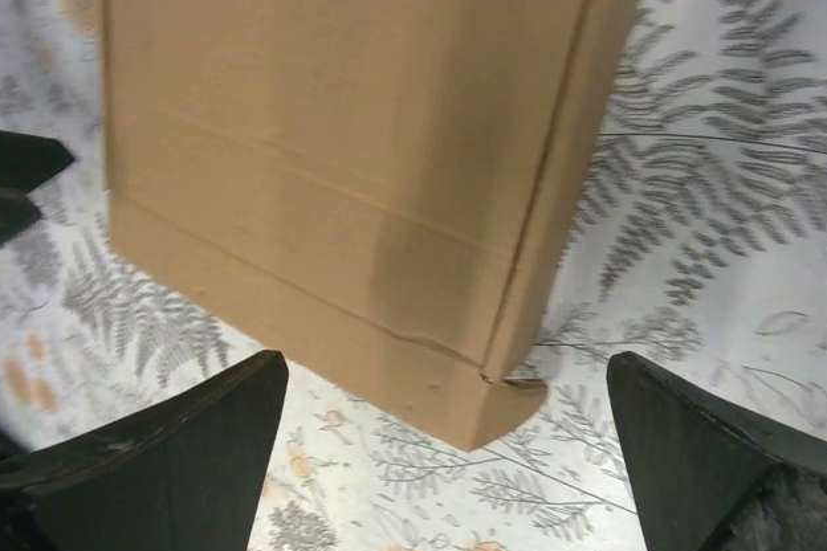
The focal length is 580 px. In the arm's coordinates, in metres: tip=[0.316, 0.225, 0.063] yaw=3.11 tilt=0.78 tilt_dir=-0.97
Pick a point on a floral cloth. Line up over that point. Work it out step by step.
Floral cloth: pixel (785, 258)
Going straight down, the gripper lands at: (490, 333)
Offset right in the picture ≈ 0.073 m
Offset up in the picture ≈ 0.023 m
Picture right, in the arm's axes = (cos(yaw), sin(yaw)) = (cos(3.11), sin(3.11)) = (-1.000, 0.032)
Picture up, in the arm's axes = (-sin(yaw), cos(yaw)) = (-0.032, -1.000)
Move = offset right × picture right + offset up × picture up = 0.073 × (-1.000, 0.032) + 0.023 × (-0.032, -1.000) = (-0.074, -0.021) m
New position = tip + move = (0.316, 0.225) + (-0.074, -0.021) = (0.242, 0.204) m
Length of the move = √((-0.074)² + (-0.021)²) = 0.077 m
Lined up before the move (within 0.02 m)? 0.077 ≥ 0.02, so no
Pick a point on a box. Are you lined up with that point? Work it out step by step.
Box: pixel (355, 109)
Going straight down, the gripper lands at: (490, 333)
Offset right in the picture ≈ -0.046 m
Offset up in the picture ≈ 0.065 m
Picture right, in the arm's axes = (cos(yaw), sin(yaw)) = (cos(3.11), sin(3.11)) = (-1.000, 0.032)
Picture up, in the arm's axes = (-sin(yaw), cos(yaw)) = (-0.032, -1.000)
Move = offset right × picture right + offset up × picture up = -0.046 × (-1.000, 0.032) + 0.065 × (-0.032, -1.000) = (0.044, -0.066) m
New position = tip + move = (0.316, 0.225) + (0.044, -0.066) = (0.360, 0.159) m
Length of the move = √(0.044² + (-0.066)²) = 0.079 m
Lined up (within 0.02 m)? 0.079 ≥ 0.02, so no
